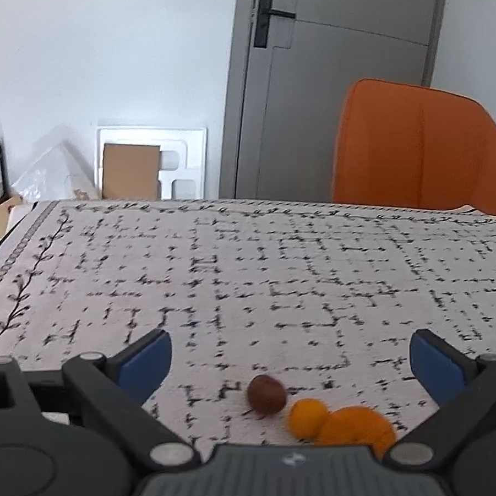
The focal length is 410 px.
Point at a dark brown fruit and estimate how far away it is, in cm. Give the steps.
Location: (267, 394)
Endpoints: (248, 387), (285, 405)
Size in the image = √((285 − 248)² + (405 − 387)²) = 41 px
Actual size ≈ 2.4 cm
Distance = focal length × actual size ÷ size in the image = 410 × 2.4 ÷ 41 = 24.0 cm
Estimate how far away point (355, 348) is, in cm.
29.6
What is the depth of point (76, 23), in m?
1.304
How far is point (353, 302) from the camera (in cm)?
34.6
